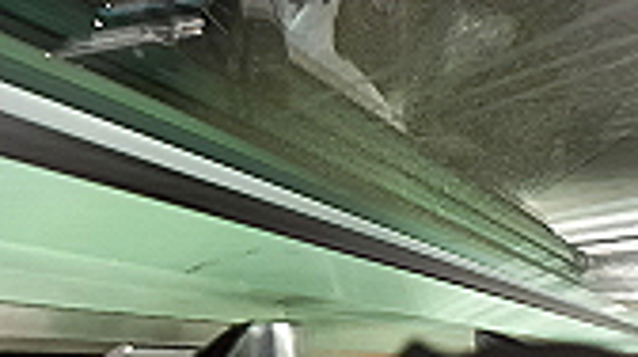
The photo places the spot at pixel (9,51) at a depth of 18 cm.
